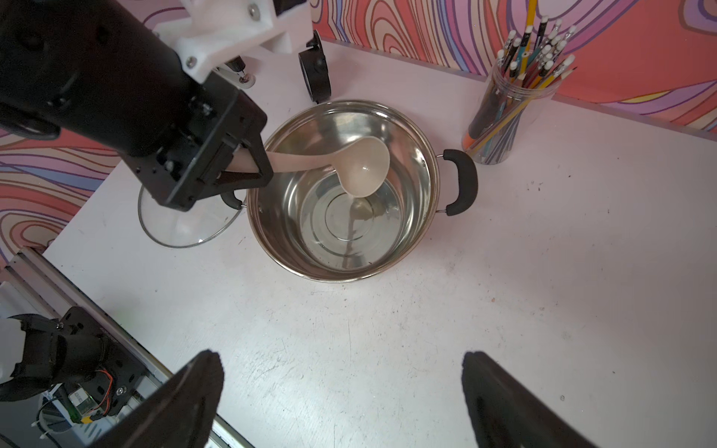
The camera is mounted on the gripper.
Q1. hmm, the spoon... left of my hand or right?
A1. right

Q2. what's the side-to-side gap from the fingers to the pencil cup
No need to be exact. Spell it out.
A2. right twenty-one centimetres

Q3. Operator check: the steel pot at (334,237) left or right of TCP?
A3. left

